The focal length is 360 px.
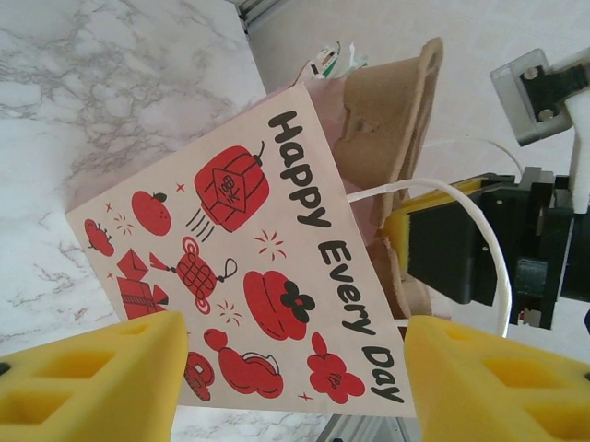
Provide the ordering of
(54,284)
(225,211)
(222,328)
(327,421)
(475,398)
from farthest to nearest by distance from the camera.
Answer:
(327,421) > (54,284) > (222,328) > (225,211) > (475,398)

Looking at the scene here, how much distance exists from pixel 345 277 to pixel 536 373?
0.472 ft

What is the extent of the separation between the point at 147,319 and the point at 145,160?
36.5 centimetres

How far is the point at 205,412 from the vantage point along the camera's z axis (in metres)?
0.39

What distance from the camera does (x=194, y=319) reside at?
29.3 cm

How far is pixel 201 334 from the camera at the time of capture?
29.6 centimetres

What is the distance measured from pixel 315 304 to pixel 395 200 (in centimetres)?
8.1

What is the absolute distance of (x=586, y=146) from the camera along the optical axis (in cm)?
15.7

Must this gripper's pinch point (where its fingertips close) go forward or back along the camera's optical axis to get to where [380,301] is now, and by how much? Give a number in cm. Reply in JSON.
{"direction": "forward", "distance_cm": 10.9}

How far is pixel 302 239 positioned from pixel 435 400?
0.14 m

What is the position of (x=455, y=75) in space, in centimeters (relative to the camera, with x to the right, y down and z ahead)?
(24.9, -22.2, 55.0)

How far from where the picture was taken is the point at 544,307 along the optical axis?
0.16 m

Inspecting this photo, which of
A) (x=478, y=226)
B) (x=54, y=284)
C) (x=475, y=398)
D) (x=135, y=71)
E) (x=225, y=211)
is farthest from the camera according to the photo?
(x=135, y=71)

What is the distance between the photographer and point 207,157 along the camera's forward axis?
22.8cm

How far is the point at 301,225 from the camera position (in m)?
0.21

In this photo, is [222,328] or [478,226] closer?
[478,226]

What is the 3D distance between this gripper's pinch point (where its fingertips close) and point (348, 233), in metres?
0.11

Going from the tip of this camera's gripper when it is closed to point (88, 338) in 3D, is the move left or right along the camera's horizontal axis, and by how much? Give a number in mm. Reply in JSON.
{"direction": "left", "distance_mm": 44}

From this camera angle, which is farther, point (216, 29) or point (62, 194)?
point (216, 29)

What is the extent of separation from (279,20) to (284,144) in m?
0.59

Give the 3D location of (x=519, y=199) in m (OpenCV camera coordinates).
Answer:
(0.107, -0.009, 0.169)

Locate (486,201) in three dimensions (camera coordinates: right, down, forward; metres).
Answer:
(0.097, -0.009, 0.181)

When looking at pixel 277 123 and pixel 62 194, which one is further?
pixel 62 194

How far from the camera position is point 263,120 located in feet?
0.66

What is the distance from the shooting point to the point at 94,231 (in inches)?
12.48

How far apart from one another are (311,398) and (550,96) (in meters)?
0.23

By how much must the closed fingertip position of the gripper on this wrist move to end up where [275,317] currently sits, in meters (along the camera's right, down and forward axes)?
(-0.014, 0.038, 0.154)
